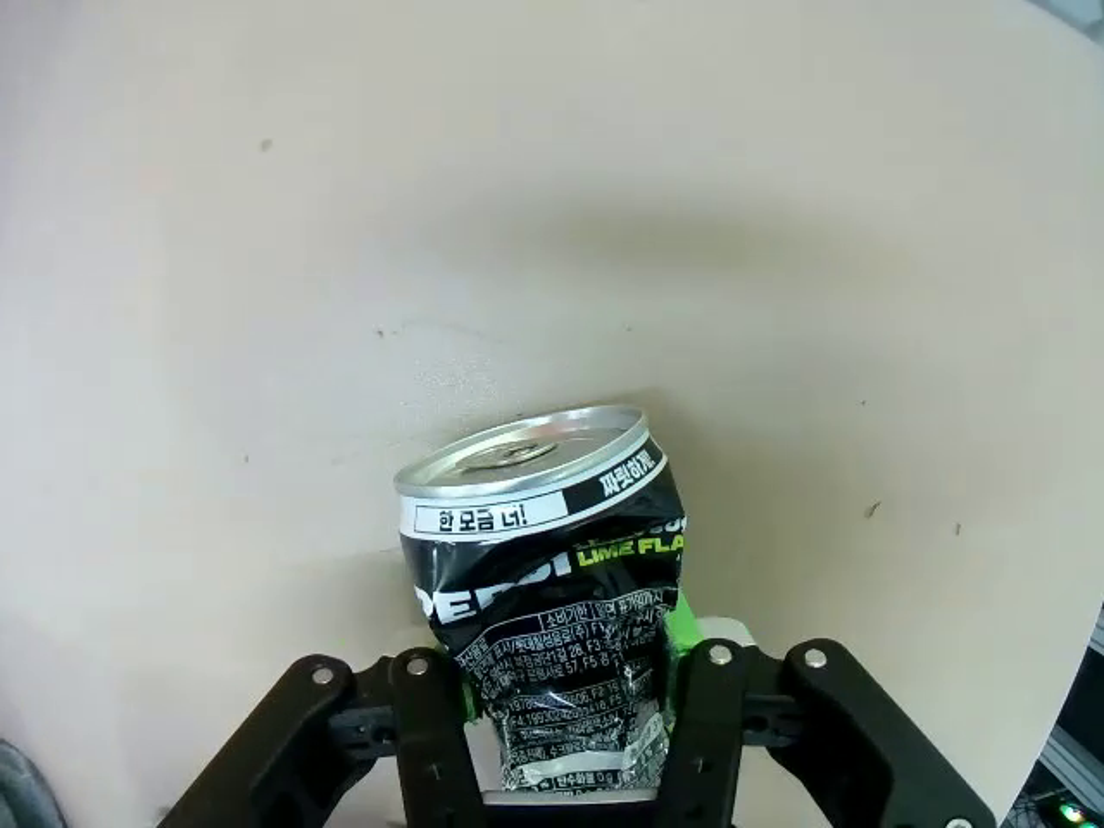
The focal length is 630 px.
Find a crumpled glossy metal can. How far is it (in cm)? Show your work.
Position in the image: (549, 595)
Edge pixels: (438, 643), (680, 579)
Apparent size = sqrt((680 - 438)^2 + (643 - 579)^2) = 250 px
Real size ≈ 4.7 cm
Distance = focal length * real size / apparent size = 630 * 4.7 / 250 = 11.8 cm
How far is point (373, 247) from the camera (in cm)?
15.0
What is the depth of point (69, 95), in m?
0.141
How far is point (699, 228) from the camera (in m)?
0.148
